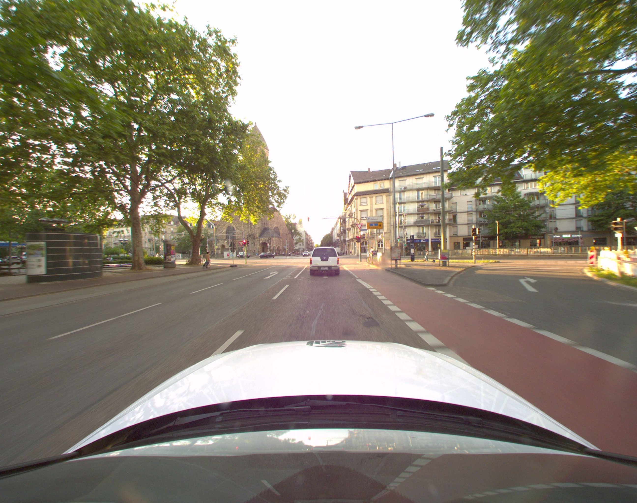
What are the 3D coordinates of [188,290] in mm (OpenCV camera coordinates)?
(-5739, 1717, 10140)

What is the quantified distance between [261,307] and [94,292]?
32.9 feet

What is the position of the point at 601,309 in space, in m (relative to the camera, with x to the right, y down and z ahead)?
(6.68, 1.41, 5.71)

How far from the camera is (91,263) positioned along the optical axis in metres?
14.4

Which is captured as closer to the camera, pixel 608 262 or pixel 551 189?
pixel 608 262

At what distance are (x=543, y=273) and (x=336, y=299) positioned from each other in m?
13.3

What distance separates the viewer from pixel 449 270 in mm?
14685

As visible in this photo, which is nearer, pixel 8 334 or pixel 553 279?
pixel 8 334

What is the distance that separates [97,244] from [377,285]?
17234 millimetres

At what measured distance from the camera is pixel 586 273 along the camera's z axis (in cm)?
1351

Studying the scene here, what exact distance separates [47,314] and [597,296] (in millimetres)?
16484

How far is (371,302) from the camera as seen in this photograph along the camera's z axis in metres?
6.89

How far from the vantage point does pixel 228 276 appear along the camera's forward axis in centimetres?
1622

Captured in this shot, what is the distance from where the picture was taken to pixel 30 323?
19.2 feet

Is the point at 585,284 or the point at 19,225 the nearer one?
the point at 585,284

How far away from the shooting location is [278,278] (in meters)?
13.4

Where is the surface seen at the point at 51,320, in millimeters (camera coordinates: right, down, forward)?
(-6819, 1741, 5986)

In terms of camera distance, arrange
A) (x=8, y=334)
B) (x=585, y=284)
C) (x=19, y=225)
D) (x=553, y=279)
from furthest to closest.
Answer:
(x=19, y=225), (x=553, y=279), (x=585, y=284), (x=8, y=334)

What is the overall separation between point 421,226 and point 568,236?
27.3m

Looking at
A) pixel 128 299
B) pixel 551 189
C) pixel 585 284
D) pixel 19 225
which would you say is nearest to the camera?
pixel 128 299

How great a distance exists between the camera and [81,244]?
13.9m

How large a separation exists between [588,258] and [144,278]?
3161 centimetres

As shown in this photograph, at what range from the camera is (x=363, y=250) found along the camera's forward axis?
60.7m
